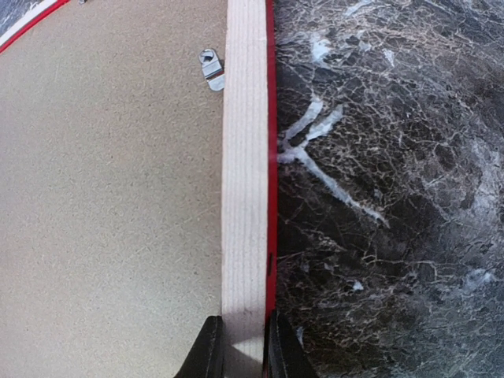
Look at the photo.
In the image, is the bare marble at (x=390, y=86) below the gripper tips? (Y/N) N
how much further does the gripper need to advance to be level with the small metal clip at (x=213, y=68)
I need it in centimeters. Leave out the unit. 5.4
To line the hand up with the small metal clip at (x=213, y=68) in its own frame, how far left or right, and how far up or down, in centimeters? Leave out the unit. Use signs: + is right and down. -1.4, -8.8
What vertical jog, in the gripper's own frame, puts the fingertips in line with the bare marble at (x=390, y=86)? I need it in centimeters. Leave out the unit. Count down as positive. -8.5
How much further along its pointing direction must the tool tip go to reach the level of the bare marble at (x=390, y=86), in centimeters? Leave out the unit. 4.1
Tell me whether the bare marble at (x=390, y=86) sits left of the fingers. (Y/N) N
